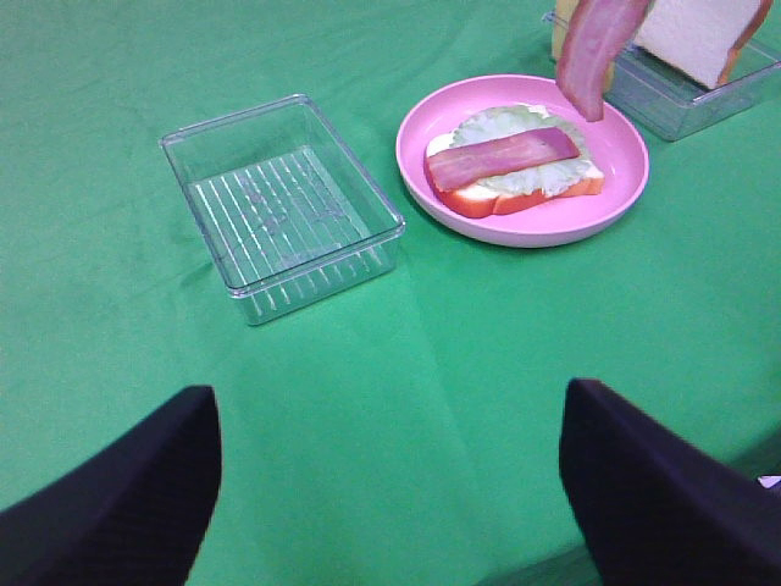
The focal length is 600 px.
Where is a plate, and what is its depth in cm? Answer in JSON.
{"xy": [563, 220], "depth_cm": 49.4}
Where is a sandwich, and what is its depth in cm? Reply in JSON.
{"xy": [510, 159], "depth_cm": 50.3}
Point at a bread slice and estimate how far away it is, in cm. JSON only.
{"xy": [698, 36], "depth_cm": 60.4}
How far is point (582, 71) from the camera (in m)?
0.459
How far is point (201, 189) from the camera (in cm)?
53.0
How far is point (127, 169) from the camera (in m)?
0.549
